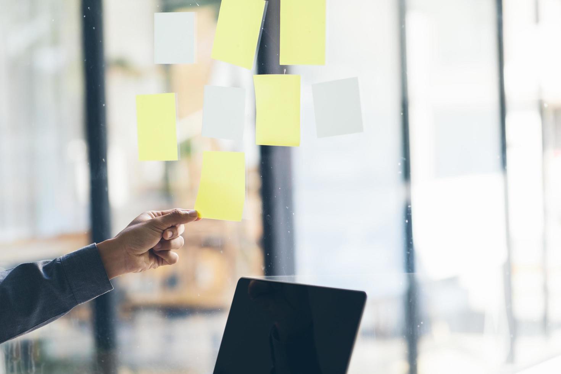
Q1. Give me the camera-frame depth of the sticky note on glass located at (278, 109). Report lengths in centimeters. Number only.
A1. 86.3

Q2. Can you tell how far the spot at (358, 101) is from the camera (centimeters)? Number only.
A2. 85.9

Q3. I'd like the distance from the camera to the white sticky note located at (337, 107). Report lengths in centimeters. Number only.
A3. 86.1

